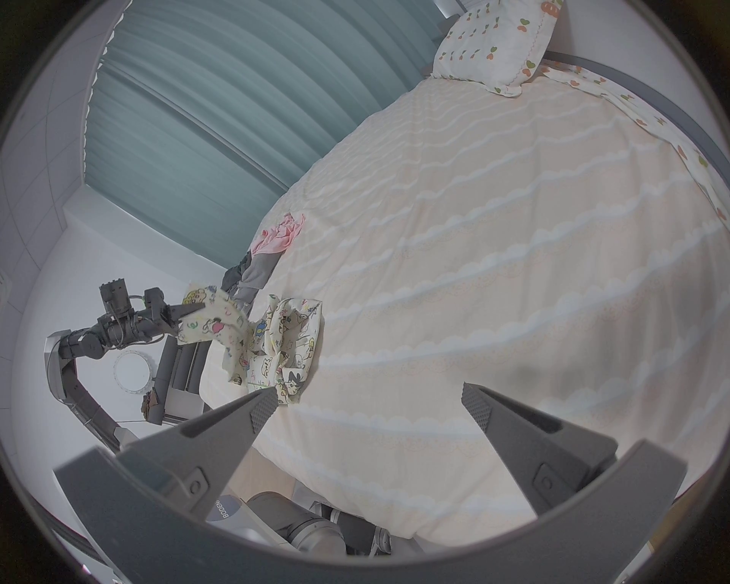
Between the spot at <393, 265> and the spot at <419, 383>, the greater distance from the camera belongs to the spot at <393, 265>.
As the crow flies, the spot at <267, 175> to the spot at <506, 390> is 1.865 meters.
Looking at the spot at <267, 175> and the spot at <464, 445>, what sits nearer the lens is the spot at <464, 445>.
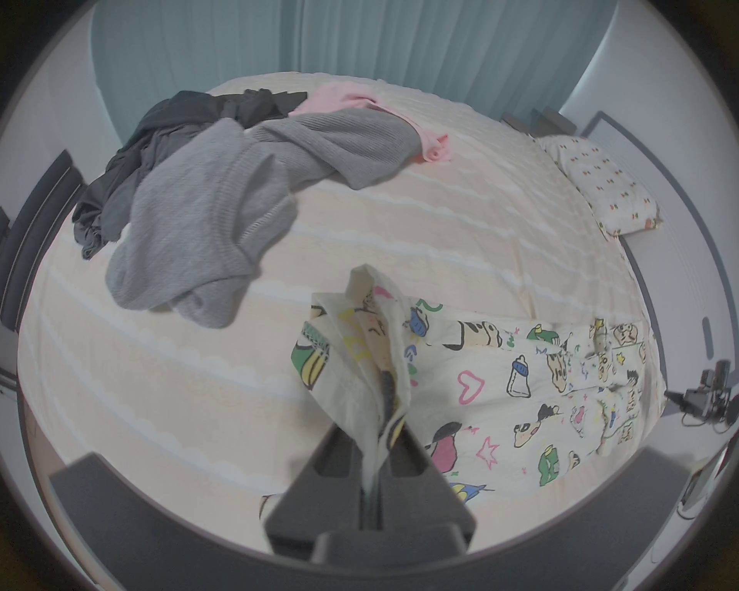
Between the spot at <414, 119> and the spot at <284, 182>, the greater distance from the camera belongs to the spot at <414, 119>.
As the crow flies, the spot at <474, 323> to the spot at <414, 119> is 0.527 meters.
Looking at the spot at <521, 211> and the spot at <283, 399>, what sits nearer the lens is the spot at <283, 399>.
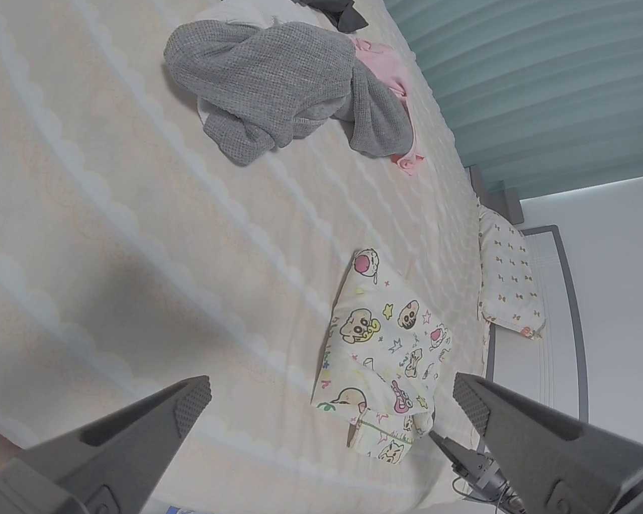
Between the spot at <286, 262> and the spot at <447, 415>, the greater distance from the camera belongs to the spot at <447, 415>.
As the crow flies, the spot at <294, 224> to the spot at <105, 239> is 0.176 meters.
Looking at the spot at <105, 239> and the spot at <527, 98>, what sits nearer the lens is the spot at <105, 239>.
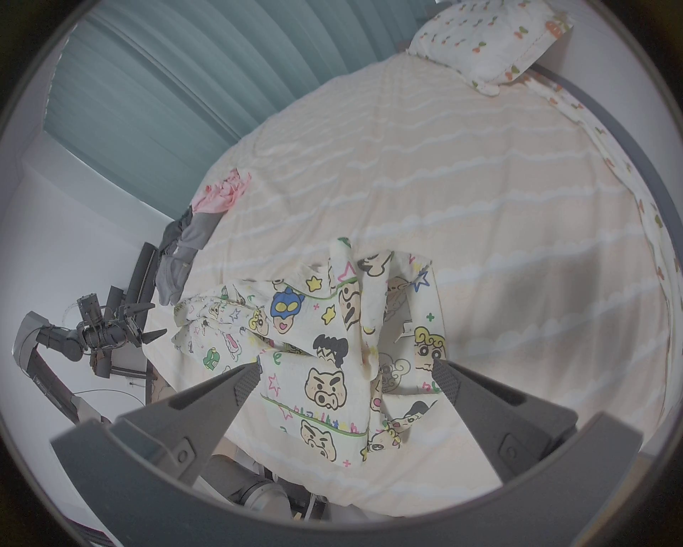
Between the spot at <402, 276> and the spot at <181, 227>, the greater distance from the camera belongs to the spot at <181, 227>.
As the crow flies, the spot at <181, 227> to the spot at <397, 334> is 0.979 meters.
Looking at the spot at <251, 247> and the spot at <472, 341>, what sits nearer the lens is the spot at <472, 341>.
